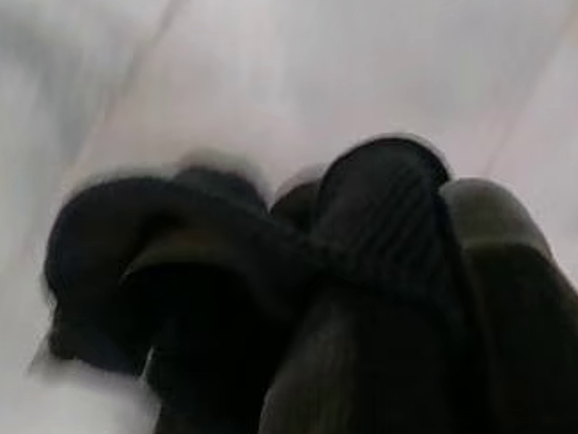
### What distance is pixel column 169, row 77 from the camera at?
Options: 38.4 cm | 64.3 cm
64.3 cm

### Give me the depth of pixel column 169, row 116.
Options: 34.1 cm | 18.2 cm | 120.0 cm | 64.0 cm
64.0 cm

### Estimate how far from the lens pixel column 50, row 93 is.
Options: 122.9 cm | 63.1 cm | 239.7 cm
63.1 cm

